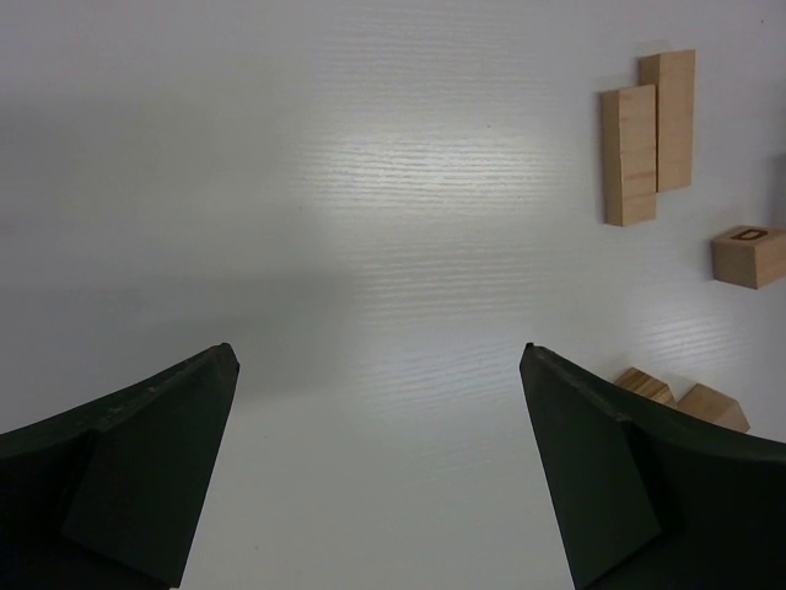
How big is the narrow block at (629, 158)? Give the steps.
Real span: about 7.3 cm
Opposite edges: (628, 89), (630, 224)
Span in pixels = sqrt((630 - 628)^2 + (224 - 89)^2) = 135 px
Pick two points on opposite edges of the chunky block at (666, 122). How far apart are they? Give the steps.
Real span: about 7.3 cm
Opposite edges: (666, 53), (666, 189)
Span in pixels = 189 - 53 = 136 px
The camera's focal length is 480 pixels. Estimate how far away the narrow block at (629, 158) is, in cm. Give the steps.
Distance from the camera = focal length * real span / span in pixels = 480 * 7.3 / 135 = 26.0 cm
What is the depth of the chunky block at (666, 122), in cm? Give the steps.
Distance from the camera = focal length * real span / span in pixels = 480 * 7.3 / 136 = 25.8 cm
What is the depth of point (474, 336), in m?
0.279
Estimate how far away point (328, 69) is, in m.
0.222
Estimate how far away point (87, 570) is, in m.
0.081
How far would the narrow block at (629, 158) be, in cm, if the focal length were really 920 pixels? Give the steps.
Distance from the camera = focal length * real span / span in pixels = 920 * 7.3 / 135 = 49.7 cm
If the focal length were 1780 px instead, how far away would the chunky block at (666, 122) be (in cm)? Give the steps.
Distance from the camera = focal length * real span / span in pixels = 1780 * 7.3 / 136 = 95.5 cm
